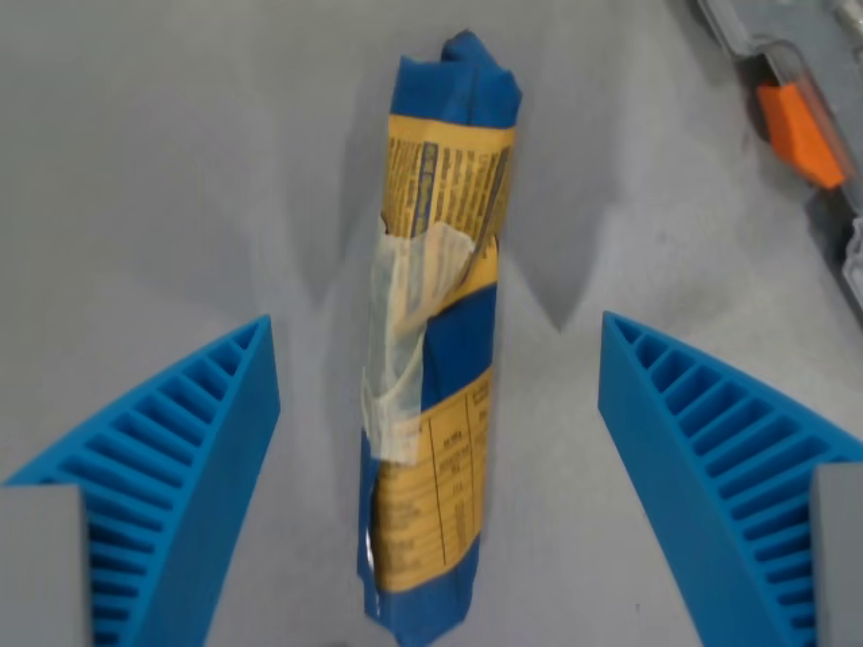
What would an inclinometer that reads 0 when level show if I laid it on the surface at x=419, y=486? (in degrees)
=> 31°
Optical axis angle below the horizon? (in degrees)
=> 69°
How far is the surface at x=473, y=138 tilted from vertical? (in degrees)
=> 77°
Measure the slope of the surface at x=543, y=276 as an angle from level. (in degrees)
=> 0°
